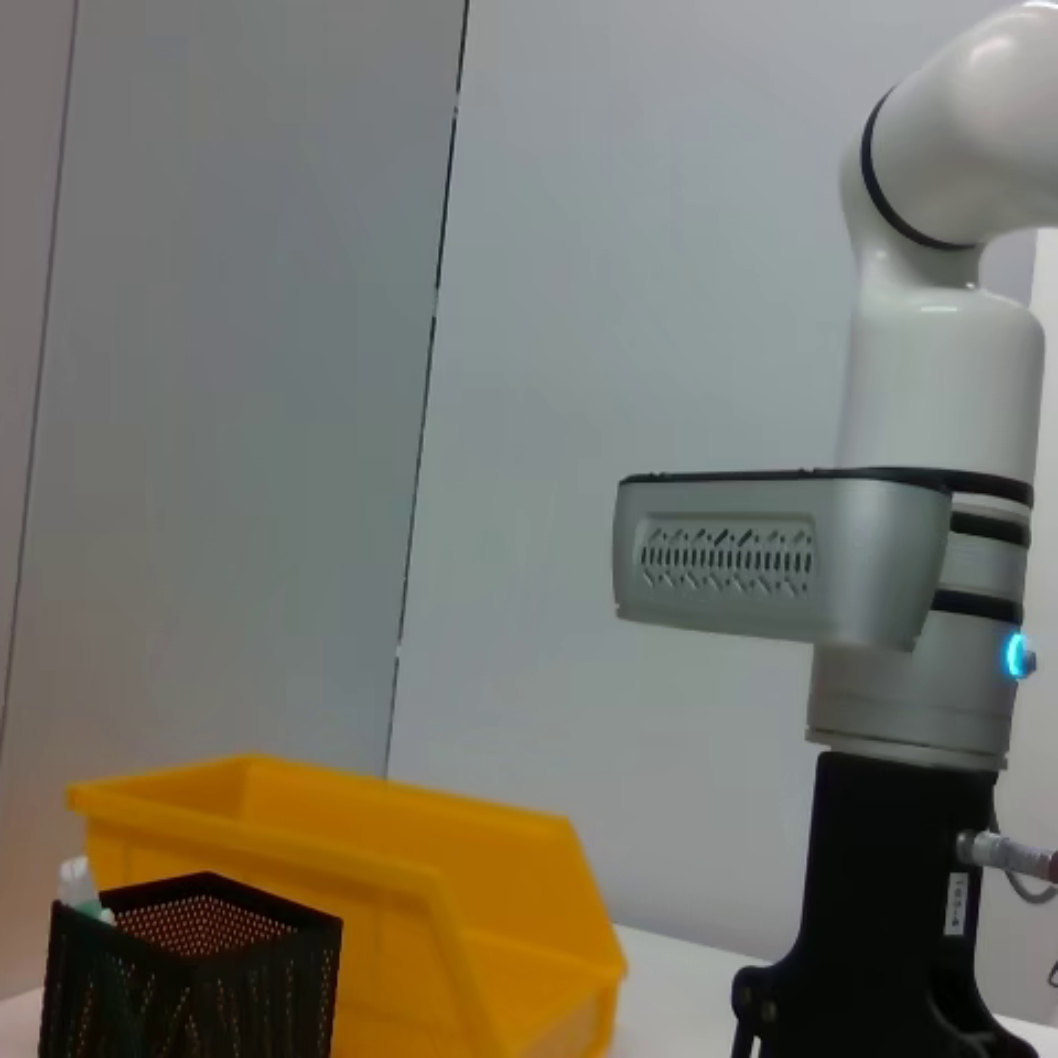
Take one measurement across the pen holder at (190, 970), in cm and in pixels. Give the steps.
True size: about 9.7 cm
Edges: (47, 965), (338, 965)
Size in pixels = 338 - 47 = 291 px
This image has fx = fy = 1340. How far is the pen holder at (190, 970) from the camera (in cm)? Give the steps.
Distance = focal length * true size / size in pixels = 1340 * 9.7 / 291 = 44.7 cm
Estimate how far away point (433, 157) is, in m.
0.968
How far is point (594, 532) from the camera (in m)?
0.938
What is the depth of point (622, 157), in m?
0.943
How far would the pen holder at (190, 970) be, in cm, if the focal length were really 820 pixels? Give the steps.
Distance = focal length * true size / size in pixels = 820 * 9.7 / 291 = 27.3 cm
